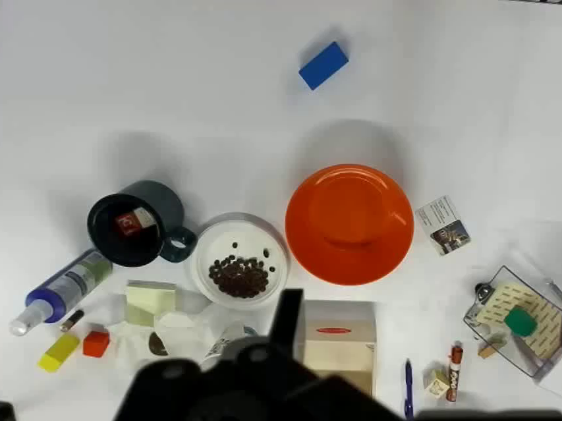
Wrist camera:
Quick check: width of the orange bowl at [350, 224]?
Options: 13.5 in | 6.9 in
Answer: 6.9 in
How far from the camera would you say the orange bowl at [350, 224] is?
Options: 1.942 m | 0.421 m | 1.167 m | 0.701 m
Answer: 0.701 m
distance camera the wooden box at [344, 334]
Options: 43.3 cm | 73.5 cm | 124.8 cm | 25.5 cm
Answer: 73.5 cm
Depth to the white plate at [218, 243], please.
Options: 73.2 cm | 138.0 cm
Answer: 73.2 cm
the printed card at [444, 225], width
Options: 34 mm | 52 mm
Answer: 52 mm
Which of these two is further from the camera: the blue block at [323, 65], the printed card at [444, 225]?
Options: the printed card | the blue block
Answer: the printed card
